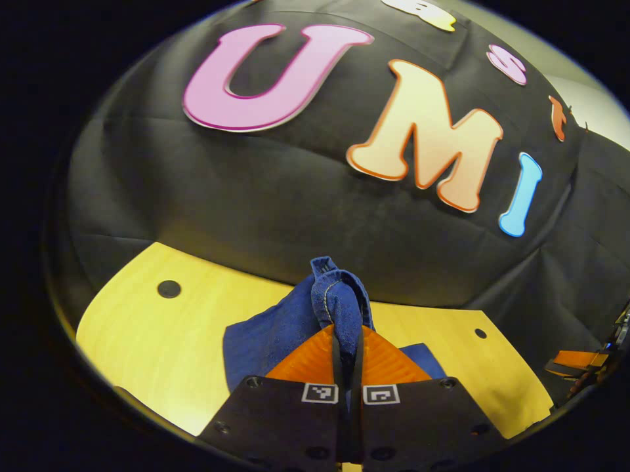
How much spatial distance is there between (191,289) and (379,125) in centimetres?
53.6

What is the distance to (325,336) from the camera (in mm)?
118

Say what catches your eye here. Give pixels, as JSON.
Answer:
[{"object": "dark blue jeans", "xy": [273, 337]}, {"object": "yellow wooden table", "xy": [149, 348]}]

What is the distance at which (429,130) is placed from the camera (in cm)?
29.8

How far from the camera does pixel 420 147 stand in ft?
1.043

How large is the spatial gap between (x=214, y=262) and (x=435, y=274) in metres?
0.568

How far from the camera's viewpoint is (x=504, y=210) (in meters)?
0.354

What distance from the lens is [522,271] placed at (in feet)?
1.300

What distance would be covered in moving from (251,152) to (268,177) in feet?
0.210

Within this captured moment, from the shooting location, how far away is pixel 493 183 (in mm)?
334

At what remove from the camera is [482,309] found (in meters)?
0.507

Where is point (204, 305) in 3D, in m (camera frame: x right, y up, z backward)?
(-0.245, -0.162, -0.386)

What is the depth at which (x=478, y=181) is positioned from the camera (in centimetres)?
33.5

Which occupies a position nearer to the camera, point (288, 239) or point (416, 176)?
point (416, 176)

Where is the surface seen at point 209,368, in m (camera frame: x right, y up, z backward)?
(-0.194, -0.245, -0.253)

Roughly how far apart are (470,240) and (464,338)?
34.5cm

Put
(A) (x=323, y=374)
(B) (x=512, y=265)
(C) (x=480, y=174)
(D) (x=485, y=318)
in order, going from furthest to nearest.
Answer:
(D) (x=485, y=318), (B) (x=512, y=265), (C) (x=480, y=174), (A) (x=323, y=374)

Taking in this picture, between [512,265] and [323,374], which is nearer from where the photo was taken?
[323,374]
